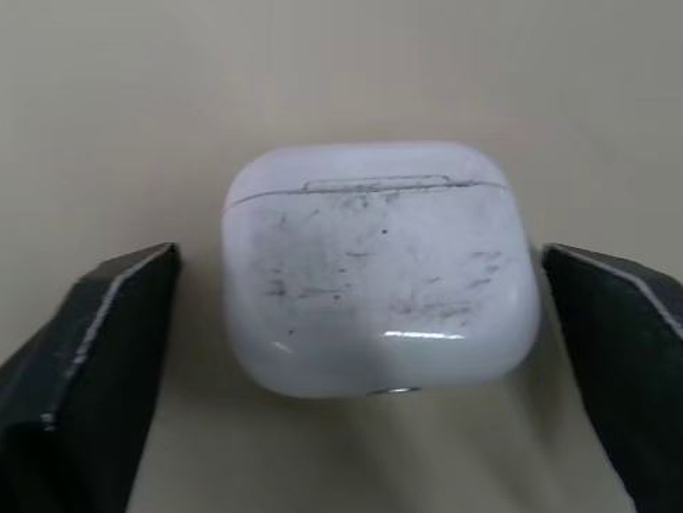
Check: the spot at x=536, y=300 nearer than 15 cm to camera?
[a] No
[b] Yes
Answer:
[b] Yes
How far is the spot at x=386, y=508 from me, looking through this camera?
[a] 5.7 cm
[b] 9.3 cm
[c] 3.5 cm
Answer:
[b] 9.3 cm
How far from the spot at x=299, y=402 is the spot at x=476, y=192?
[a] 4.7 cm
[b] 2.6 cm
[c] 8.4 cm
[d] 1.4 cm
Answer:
[a] 4.7 cm
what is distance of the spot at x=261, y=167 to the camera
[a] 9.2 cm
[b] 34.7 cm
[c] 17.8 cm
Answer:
[a] 9.2 cm
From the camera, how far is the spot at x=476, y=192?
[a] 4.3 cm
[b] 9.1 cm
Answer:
[b] 9.1 cm
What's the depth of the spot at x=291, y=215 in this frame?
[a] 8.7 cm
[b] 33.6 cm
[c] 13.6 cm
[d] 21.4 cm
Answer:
[a] 8.7 cm
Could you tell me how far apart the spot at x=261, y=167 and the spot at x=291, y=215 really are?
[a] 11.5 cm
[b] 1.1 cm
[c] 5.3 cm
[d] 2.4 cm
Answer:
[b] 1.1 cm
